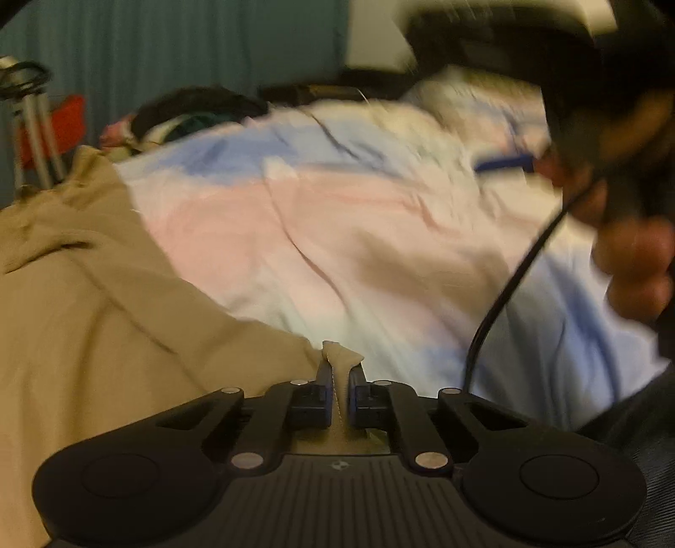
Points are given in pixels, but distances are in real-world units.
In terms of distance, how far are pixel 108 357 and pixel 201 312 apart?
0.249 ft

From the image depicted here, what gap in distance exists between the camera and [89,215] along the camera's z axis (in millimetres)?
300

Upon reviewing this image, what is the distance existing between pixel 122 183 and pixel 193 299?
0.32 metres

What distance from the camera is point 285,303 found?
0.22 meters

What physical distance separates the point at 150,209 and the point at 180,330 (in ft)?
0.81

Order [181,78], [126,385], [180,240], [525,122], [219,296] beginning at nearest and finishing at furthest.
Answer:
[126,385] < [219,296] < [180,240] < [525,122] < [181,78]

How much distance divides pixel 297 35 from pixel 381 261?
184.7 centimetres

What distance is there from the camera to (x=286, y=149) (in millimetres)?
476

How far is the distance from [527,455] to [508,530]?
0.02 metres

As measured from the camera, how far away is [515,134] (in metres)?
0.64

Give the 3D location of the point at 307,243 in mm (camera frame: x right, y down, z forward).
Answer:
(-31, -46, 290)

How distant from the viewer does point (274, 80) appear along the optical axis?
4.815ft

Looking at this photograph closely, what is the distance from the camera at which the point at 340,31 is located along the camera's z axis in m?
1.49

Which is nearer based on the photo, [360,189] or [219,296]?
[219,296]

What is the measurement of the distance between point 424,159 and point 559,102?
36.8 cm

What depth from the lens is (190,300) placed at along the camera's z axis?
0.19 meters

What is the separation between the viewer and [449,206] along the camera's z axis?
379 millimetres

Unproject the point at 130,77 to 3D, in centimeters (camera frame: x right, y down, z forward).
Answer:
(-99.5, -101.4, 96.1)

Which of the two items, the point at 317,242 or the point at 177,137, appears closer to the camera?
the point at 317,242

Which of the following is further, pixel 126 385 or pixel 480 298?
pixel 480 298

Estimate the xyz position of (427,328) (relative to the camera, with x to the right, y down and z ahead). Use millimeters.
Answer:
(60, 25, 215)

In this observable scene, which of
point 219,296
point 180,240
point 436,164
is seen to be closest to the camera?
point 219,296

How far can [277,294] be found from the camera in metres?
0.22
